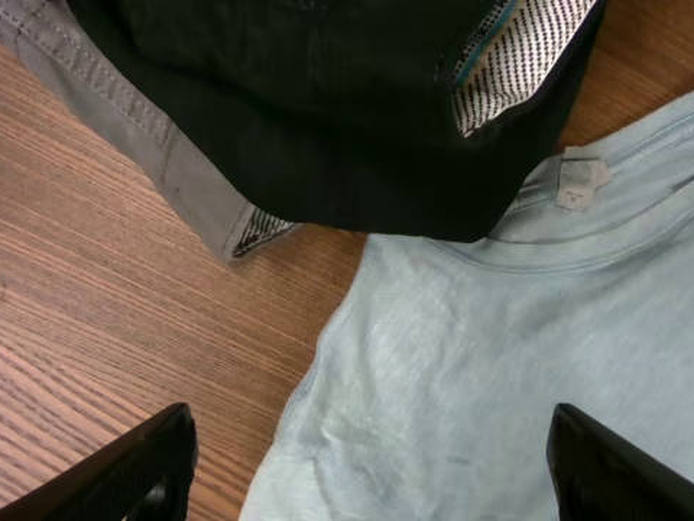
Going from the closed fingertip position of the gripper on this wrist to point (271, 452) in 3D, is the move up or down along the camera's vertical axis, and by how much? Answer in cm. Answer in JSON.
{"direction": "down", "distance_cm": 5.9}

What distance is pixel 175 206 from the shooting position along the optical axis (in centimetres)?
18.1

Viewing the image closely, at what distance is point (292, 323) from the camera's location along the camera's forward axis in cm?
22.6

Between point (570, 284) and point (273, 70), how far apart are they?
18.2 centimetres

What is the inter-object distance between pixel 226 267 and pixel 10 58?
130mm

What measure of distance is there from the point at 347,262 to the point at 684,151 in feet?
0.594

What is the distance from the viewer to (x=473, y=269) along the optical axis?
22.7 cm

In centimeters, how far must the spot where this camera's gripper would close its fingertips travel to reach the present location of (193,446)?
3.7

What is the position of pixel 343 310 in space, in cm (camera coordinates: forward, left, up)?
(22.6, 0.1, -2.4)

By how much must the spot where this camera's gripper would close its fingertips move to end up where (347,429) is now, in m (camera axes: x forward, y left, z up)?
(0.134, 0.005, -0.048)

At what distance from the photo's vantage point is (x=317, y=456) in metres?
0.230

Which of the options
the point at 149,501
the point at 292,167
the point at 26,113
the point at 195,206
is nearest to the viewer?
the point at 149,501

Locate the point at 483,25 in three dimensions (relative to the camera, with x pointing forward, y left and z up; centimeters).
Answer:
(11.2, -3.3, 5.7)

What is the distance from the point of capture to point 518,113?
117 mm

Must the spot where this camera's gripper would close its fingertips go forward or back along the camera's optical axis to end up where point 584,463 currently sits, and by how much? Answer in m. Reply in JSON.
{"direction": "back", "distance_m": 0.018}

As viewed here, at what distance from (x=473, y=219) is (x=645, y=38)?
5.98 inches

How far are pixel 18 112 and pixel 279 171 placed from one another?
15.0 cm

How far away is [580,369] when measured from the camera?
232 mm

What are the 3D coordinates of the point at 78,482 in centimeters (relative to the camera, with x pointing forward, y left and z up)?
(6.5, 3.6, -3.0)

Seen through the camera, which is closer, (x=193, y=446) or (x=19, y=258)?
(x=193, y=446)

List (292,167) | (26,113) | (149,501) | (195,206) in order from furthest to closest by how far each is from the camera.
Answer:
(26,113) > (195,206) > (292,167) > (149,501)

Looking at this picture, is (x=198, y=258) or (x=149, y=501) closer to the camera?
(x=149, y=501)

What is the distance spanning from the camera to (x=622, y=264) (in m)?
0.229

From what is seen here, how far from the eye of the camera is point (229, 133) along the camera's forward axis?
5.56 inches

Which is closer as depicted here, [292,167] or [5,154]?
[292,167]

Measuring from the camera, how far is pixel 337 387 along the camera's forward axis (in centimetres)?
22.8

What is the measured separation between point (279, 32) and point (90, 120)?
96 millimetres
